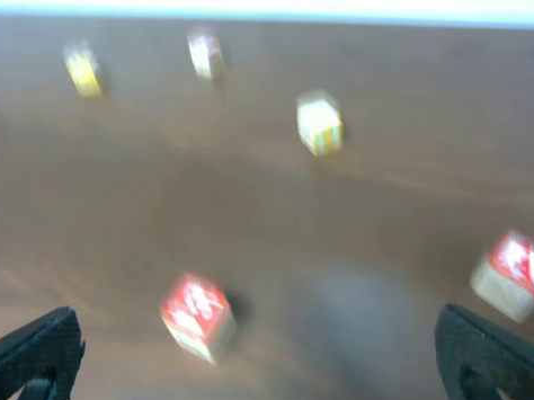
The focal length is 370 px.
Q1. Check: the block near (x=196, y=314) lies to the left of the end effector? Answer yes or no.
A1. Yes.

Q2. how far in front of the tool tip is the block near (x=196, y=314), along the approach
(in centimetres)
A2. 9.7

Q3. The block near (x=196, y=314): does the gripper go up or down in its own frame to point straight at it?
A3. down

